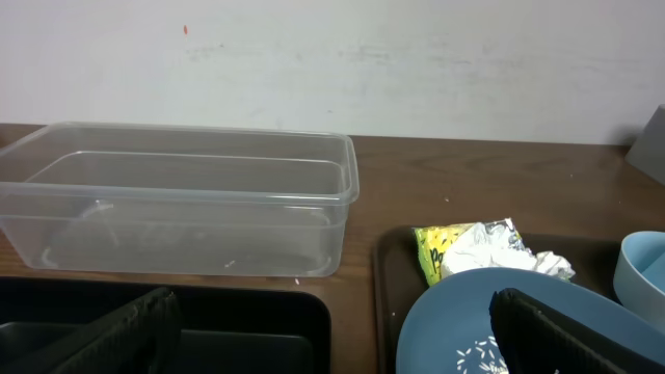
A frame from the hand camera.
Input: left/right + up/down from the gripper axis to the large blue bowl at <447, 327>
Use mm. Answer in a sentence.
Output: You'd move 87 millimetres to the right and 137 millimetres down.
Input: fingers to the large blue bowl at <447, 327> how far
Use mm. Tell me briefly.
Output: Close to 198 millimetres.
